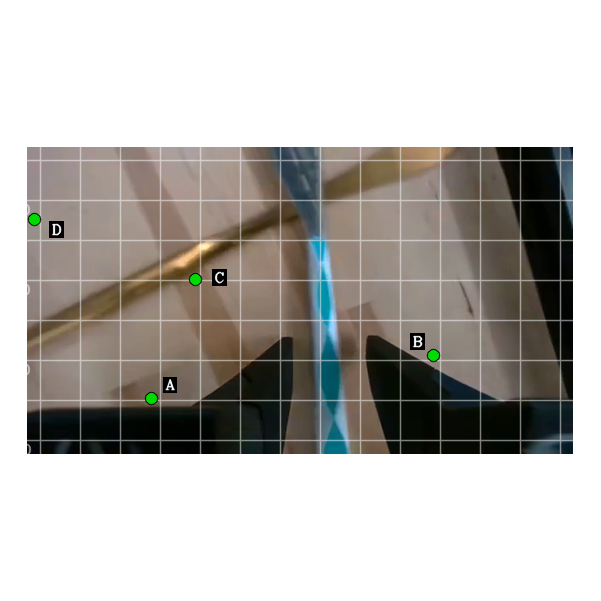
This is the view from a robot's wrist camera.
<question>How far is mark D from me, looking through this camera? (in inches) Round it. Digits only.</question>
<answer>4</answer>
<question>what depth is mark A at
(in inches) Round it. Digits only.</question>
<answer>4</answer>
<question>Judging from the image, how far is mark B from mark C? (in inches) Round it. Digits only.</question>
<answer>4</answer>
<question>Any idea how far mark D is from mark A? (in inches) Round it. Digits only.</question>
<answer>3</answer>
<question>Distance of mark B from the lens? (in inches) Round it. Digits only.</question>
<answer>5</answer>
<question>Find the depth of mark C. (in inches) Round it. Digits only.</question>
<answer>4</answer>
